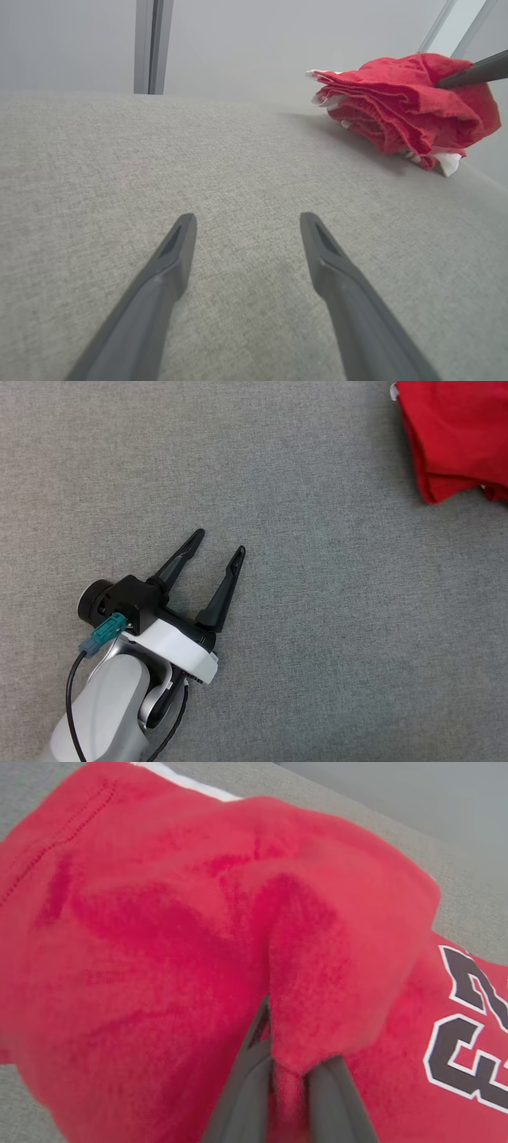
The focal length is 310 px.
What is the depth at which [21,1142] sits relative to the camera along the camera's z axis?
157 mm

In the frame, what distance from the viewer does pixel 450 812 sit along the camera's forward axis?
17.52 inches

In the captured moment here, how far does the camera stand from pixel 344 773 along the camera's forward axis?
0.479m

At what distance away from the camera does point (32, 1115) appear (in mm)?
161

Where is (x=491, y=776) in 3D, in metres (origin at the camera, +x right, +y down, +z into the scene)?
(0.314, -0.234, 0.380)

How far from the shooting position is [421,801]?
0.454m

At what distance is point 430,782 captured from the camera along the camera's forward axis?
426 millimetres

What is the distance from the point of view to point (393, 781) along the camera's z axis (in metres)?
0.452

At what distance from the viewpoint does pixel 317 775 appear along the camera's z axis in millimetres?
501

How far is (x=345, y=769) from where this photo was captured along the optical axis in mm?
473
